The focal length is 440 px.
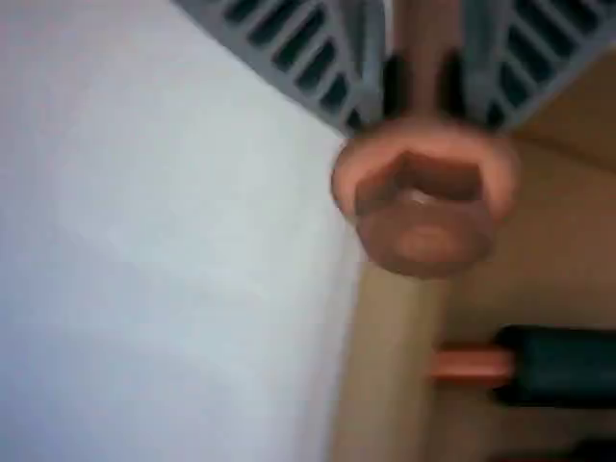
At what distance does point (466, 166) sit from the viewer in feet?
0.236

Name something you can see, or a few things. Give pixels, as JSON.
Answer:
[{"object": "copper bolt", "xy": [419, 206]}]

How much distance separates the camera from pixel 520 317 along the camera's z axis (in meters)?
0.182

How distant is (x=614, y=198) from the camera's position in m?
0.163

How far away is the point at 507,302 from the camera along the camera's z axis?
18.2 cm

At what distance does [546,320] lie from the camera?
0.180 m

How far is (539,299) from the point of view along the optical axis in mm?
179

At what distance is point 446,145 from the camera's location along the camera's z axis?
0.233 feet
